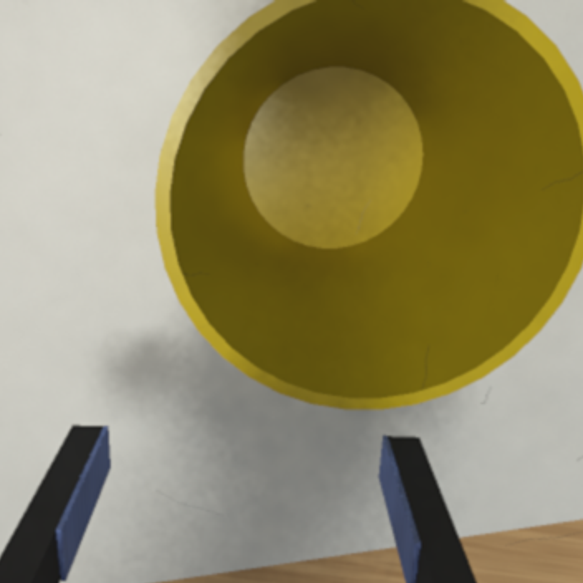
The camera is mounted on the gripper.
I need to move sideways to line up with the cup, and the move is 4.1 centimeters to the right.
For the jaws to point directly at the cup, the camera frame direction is up.
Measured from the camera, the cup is 21.2 centimeters away.
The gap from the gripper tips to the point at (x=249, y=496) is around 9.9 centimeters.
